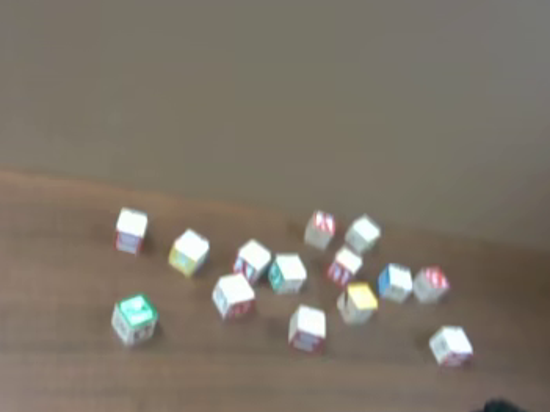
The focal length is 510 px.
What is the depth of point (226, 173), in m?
0.635
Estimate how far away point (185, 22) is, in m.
0.491
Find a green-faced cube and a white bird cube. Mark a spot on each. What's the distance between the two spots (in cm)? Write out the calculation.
Green-faced cube: pixel (135, 315), depth ≈ 46.5 cm
White bird cube: pixel (448, 343), depth ≈ 57.1 cm
Difference across the image ≈ 33.5 cm
Depth difference = 57.1 - 46.5 = 10.6 cm
Total distance = √(difference across the image² + depth difference²) = √(33.5² + 10.6²) = 35.1 cm
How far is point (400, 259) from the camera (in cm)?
69.3
